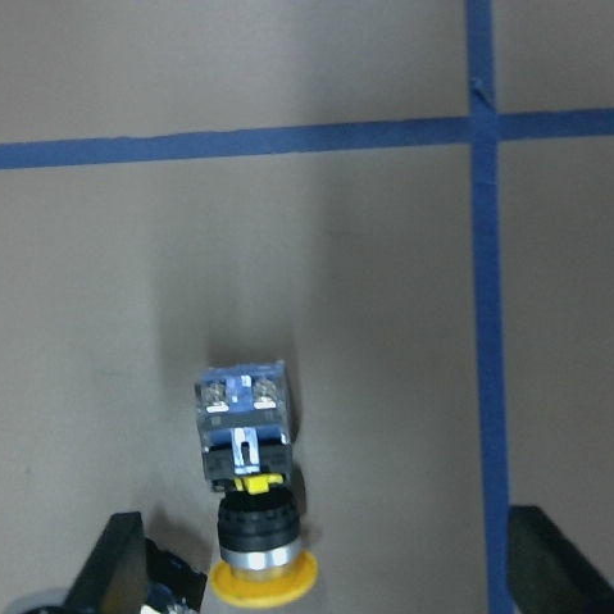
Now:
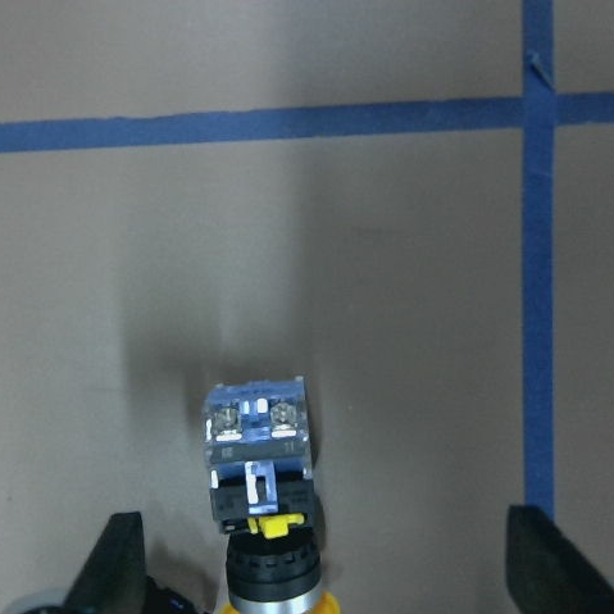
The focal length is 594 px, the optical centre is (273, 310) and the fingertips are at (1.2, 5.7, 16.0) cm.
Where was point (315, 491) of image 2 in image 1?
[295, 460]
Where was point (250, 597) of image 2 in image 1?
[237, 549]
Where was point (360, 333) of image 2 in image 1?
[335, 322]
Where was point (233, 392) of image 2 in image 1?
[222, 372]
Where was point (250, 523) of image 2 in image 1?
[236, 482]
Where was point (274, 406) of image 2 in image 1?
[257, 382]
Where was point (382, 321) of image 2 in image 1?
[354, 311]
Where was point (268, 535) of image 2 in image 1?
[251, 491]
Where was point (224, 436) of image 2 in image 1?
[214, 407]
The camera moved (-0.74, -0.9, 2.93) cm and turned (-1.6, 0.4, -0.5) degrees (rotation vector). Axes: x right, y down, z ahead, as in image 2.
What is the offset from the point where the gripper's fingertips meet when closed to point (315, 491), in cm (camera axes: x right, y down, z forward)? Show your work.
Match in image 1: (295, 460)
Lens distortion: small
Without the rotation = (295, 460) rotated by (1.6, -0.4, 0.5) degrees = (289, 443)
Parallax in y = 443 - 491 = -48 px
Pixels from centre = 443 - 310 = 133 px
Depth = (focal length * move down - pixels from centre * move ahead) / parallax = (594 * (-0.9) - 133 * 2.93) / (-48) = (-534.6 - 389.69) / (-48) = -924.29 / (-48) = 19.3 cm
Right of the camera = (x - centre x) * depth / focal length = (315 - 273) * 19.3 / 594 = 1.4 cm
Down from the camera = (y - centre y) * depth / focal length = (491 - 310) * 19.3 / 594 = 5.9 cm
Offset = (right, down, depth) - fingertips = (1.4, 5.9, 19.3) - (1.2, 5.7, 16.0) = (0.2, 0.2, 3.3) cm
If I closed now, would that point be between the fingertips? no
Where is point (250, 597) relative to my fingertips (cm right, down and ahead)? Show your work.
Match in image 1: (237, 549)
Lens distortion: small
Without the rotation = (237, 549) rotated by (1.6, -0.4, 0.5) degrees = (231, 530)
Parallax in y = 530 - 597 = -67 px
Pixels from centre = 530 - 310 = 220 px
Depth = (focal length * move down - pixels from centre * move ahead) / parallax = (594 * (-0.9) - 220 * 2.93) / (-67) = (-534.6 - 644.6) / (-67) = -1179.2 / (-67) = 17.6 cm
Right of the camera = (x - centre x) * depth / focal length = (250 - 273) * 17.6 / 594 = -0.7 cm
Down from the camera = (y - centre y) * depth / focal length = (597 - 310) * 17.6 / 594 = 8.5 cm
Offset = (right, down, depth) - fingertips = (-0.7, 8.5, 17.6) - (1.2, 5.7, 16.0) = (-1.9, 2.8, 1.6) cm
If I closed now, would that point be between the fingertips? no
